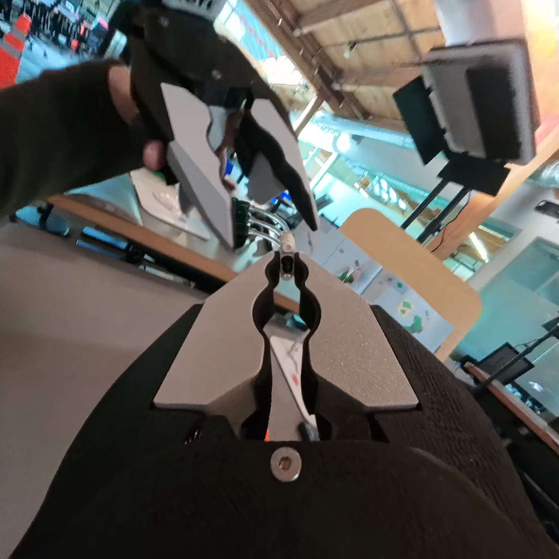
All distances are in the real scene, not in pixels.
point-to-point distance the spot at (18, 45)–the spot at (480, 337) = 533.1 cm
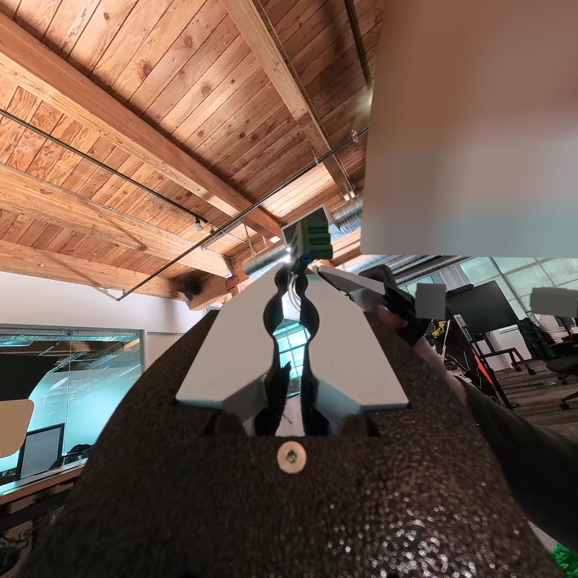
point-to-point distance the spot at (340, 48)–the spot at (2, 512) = 360.0 cm
